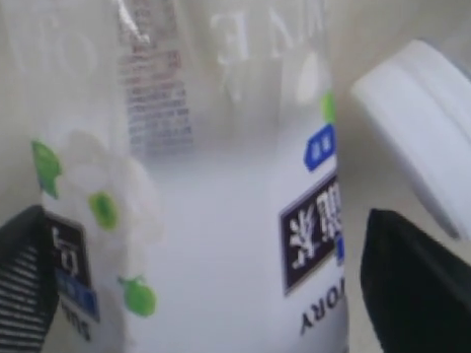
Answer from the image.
### Quick one: depth of the white cap seen at column 444, row 153 (cm)? A rough figure will do.
9 centimeters

### Move the end effector until it points at the white cap seen at column 444, row 153 — how far in each direction, sideways and vertical (cm)? A rough figure will do.
Right: 4 centimeters and up: 3 centimeters

